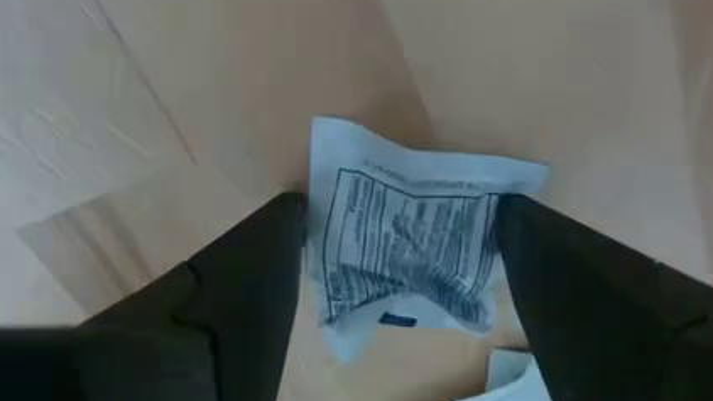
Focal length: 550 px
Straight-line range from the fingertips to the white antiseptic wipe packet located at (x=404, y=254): 0.8 cm.
